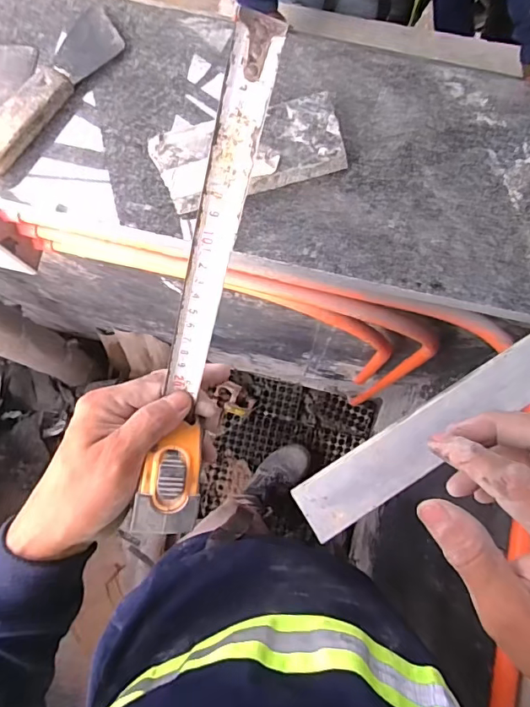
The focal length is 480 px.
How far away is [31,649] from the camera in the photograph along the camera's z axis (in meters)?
0.307

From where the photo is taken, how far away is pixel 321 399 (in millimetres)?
1461

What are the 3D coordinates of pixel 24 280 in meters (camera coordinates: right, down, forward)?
(-0.474, -0.144, 0.975)

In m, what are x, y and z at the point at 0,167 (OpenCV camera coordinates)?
(-0.211, -0.148, 0.394)

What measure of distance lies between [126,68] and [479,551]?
1.469 ft

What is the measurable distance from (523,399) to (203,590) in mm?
308

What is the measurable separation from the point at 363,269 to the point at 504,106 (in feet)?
0.626

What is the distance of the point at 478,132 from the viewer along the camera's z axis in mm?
396

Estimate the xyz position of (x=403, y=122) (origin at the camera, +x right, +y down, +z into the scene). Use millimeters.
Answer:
(117, -194, 400)

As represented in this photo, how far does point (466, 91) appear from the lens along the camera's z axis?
402mm

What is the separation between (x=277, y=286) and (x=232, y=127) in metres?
0.296

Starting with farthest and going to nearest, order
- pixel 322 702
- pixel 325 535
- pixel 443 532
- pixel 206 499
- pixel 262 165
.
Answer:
pixel 206 499, pixel 262 165, pixel 325 535, pixel 322 702, pixel 443 532

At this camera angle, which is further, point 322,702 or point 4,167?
point 4,167

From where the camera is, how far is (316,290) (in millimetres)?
499

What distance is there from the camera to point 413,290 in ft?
1.224

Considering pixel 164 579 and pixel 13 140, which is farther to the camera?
pixel 164 579

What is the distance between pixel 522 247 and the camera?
0.377 m

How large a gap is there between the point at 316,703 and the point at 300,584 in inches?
4.51

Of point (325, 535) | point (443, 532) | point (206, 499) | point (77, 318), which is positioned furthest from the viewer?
point (206, 499)

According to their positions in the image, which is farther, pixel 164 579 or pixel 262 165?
pixel 164 579

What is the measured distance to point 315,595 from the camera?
36.0 centimetres

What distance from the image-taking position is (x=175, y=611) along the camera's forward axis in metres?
0.410

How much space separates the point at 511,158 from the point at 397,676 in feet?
1.310
